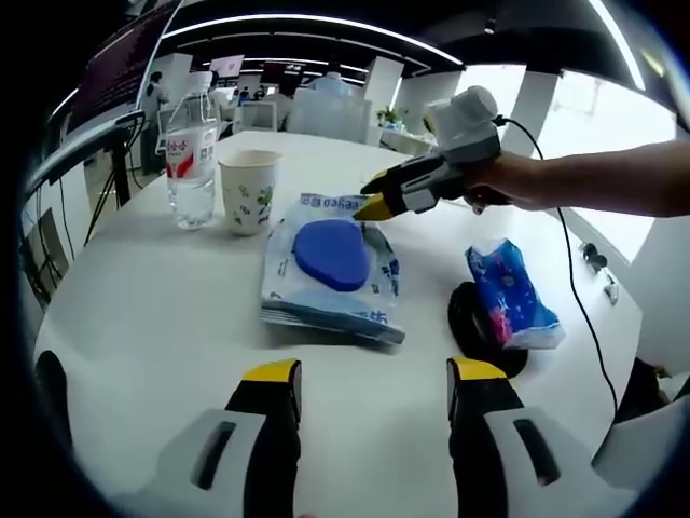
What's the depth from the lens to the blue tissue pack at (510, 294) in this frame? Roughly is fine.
21 centimeters.
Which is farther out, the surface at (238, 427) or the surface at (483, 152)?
The surface at (483, 152).
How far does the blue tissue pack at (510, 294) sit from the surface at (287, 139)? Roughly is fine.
81 centimeters.
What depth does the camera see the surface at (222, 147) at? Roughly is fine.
50 centimeters.
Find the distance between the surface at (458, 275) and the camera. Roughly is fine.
27 centimeters.
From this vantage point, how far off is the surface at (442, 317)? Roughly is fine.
20 centimeters.
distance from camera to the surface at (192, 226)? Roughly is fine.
20 centimeters.
